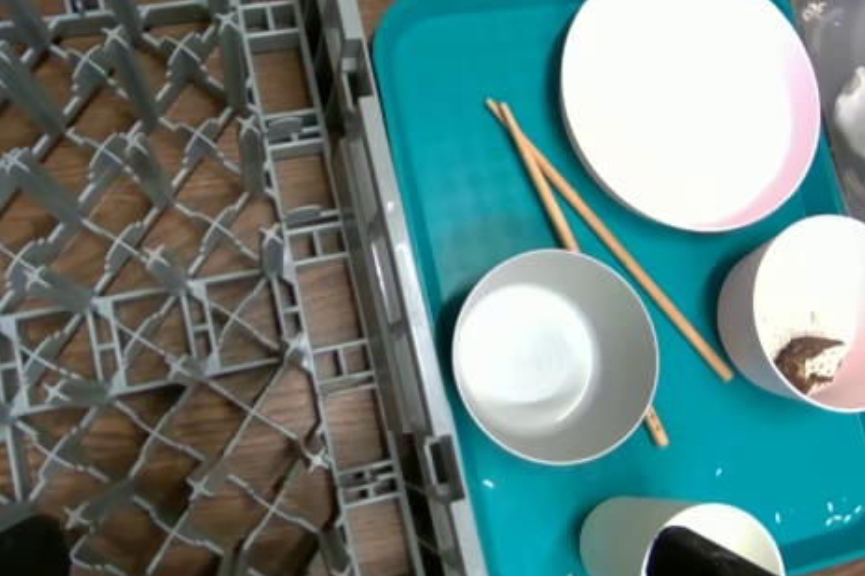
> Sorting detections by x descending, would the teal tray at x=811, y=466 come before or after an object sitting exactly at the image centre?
before
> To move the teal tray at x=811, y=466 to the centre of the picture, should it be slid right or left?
left
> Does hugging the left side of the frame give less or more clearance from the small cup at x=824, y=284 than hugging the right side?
more
